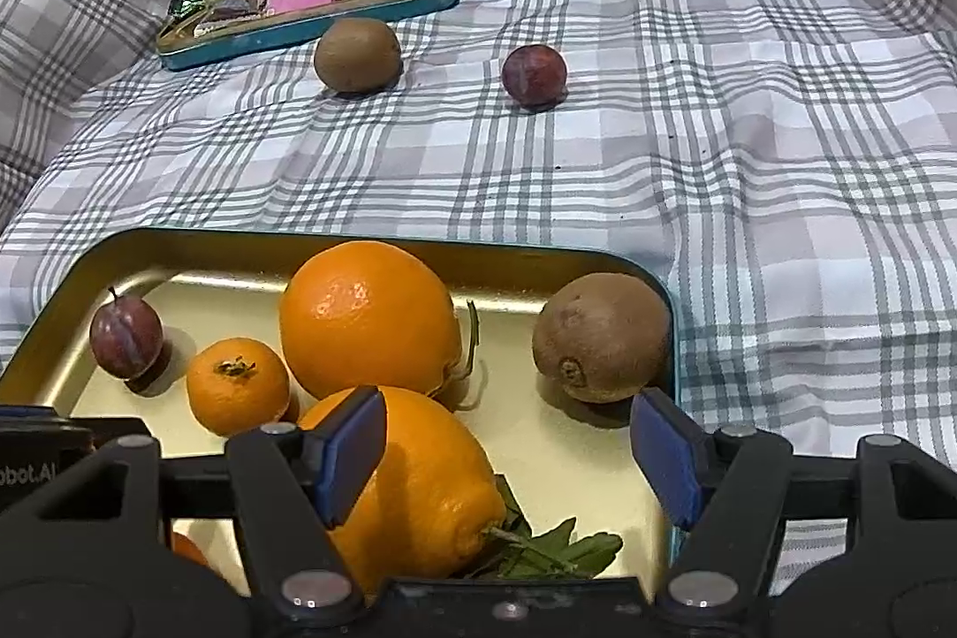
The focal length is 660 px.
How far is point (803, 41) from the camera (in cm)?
39.6
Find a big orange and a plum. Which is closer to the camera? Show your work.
Big orange: pixel (363, 315), depth ~ 23.5 cm
Plum: pixel (535, 72), depth ~ 36.3 cm
Depths: 23.5 < 36.3
Answer: big orange
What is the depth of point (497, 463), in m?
0.240
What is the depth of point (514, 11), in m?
0.495
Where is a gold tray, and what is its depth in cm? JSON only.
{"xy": [565, 459], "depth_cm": 23.7}
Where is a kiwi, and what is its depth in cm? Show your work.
Pixel: (603, 331)
Edge pixels: (534, 330), (668, 345)
Span in pixels = sqrt((668 - 534)**2 + (345 - 330)**2) = 135 px
Actual span ~ 5.1 cm
Depth = focal length * actual span / span in pixels = 660 * 5.1 / 135 = 24.9 cm
